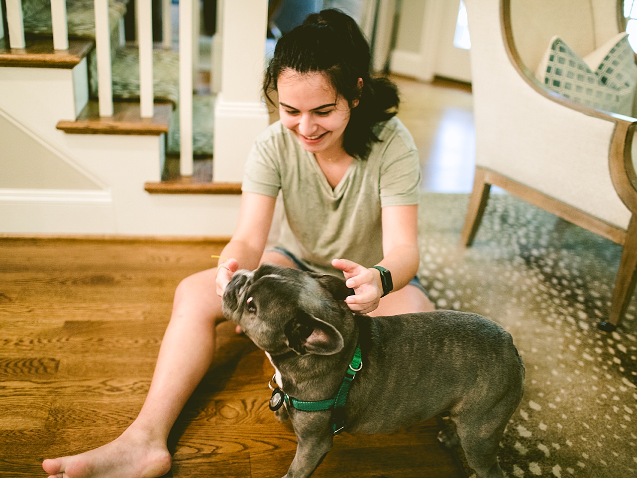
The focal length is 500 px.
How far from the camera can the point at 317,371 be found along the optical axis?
38.4 inches

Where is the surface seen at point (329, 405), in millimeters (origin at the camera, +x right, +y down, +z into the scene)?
(21, 334, 1011)

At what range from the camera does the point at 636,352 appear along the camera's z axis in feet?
5.86

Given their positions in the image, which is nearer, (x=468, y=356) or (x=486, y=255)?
(x=468, y=356)

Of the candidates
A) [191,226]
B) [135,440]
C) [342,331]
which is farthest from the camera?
[191,226]

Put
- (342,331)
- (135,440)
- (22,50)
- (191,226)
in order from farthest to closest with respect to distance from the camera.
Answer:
(191,226)
(22,50)
(135,440)
(342,331)

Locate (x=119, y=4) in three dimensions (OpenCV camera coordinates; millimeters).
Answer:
(-1082, -1277, 2713)

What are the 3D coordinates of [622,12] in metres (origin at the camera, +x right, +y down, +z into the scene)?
(1.38, -1.03, 2.33)

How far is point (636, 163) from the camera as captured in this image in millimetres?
1947

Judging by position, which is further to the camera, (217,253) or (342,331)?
(217,253)

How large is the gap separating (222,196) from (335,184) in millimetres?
870

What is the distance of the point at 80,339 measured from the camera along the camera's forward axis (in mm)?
1564

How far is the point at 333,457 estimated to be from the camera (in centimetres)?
131

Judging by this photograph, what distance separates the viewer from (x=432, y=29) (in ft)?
16.8

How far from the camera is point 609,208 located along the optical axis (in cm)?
182

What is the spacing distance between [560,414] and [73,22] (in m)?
2.50

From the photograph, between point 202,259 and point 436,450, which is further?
point 202,259

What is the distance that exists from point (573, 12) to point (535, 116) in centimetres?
77

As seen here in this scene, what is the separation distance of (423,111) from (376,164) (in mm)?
3171

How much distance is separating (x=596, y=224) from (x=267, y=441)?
4.67ft

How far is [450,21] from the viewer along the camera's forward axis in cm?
509

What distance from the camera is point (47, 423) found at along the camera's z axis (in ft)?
4.19

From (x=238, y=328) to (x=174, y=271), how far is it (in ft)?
1.62
